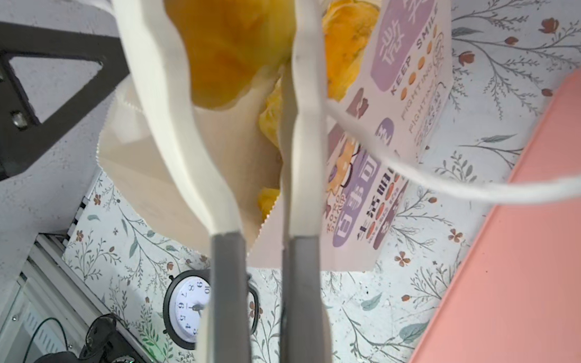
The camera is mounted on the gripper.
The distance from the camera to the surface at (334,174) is 21.5 cm.
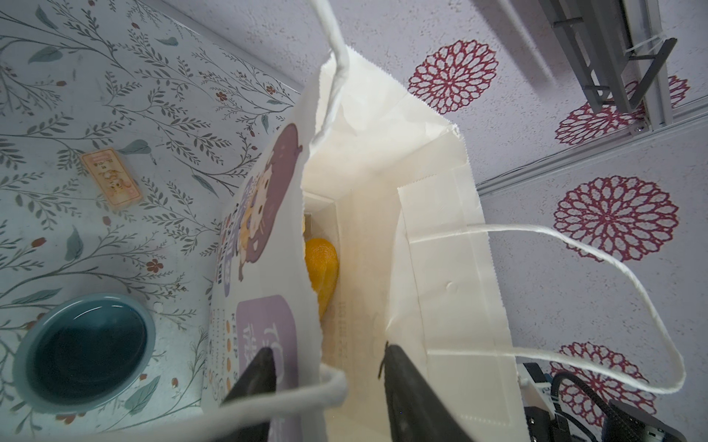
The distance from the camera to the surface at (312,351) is 7.5 cm.
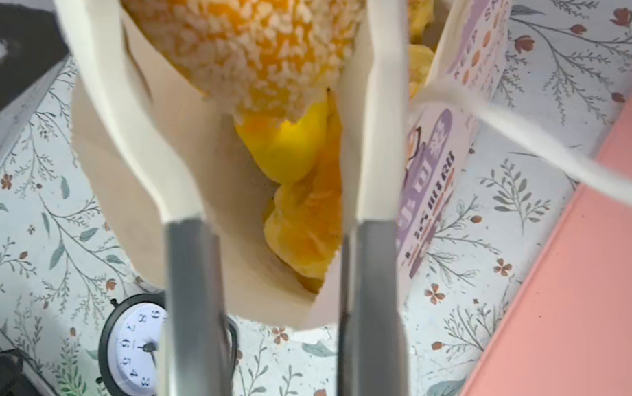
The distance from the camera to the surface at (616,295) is 34.4 cm.
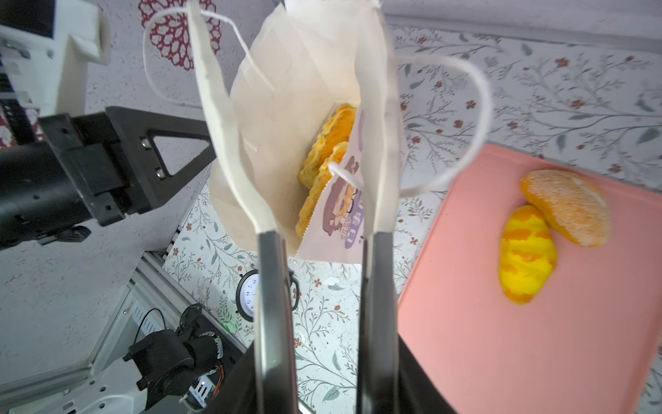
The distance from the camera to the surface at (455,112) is 42.2 cm.
